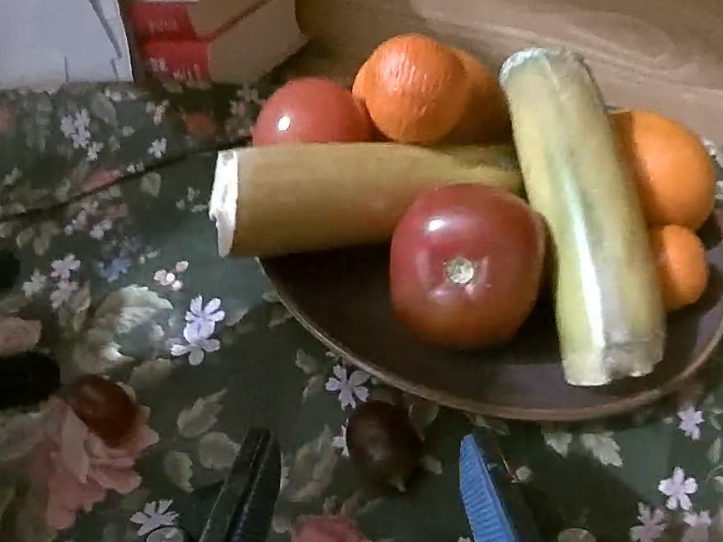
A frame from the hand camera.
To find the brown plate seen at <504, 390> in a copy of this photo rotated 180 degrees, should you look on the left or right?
left
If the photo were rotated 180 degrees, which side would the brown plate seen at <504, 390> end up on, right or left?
left
